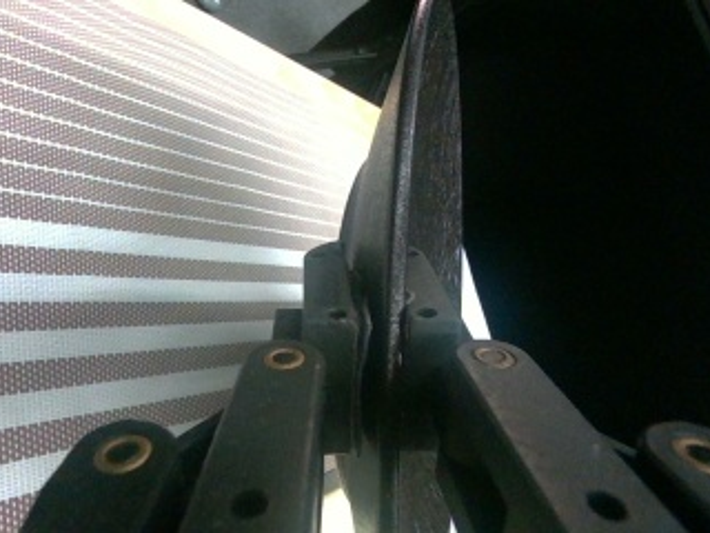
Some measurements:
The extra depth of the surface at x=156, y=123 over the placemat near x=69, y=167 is 4.9 cm.
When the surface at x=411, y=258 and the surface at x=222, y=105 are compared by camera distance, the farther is the surface at x=222, y=105.
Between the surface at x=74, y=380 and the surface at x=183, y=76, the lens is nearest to the surface at x=74, y=380.
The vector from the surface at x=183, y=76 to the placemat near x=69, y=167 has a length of 10.9 cm.
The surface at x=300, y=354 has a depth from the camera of 7.5 cm.
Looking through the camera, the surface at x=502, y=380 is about 7.1 cm away.
